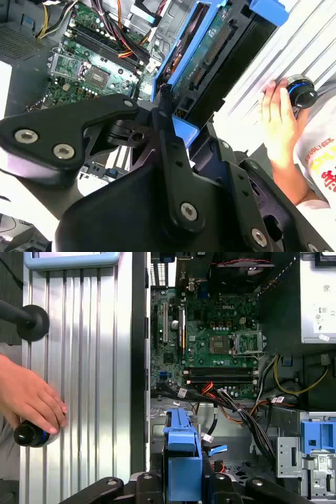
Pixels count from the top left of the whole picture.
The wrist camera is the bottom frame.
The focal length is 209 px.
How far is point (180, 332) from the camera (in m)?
0.39
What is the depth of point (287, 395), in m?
0.43
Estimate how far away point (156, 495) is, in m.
0.09
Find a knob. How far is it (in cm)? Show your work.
Position in the image: (28, 434)
Opposite edges: (16, 428), (44, 444)
Apparent span = sqrt((44 - 16)**2 + (444 - 428)**2) = 32 px
True span ~ 6.3 cm
Distance from the camera = focal length * true span / apparent span = 209 * 6.3 / 32 = 41.1 cm
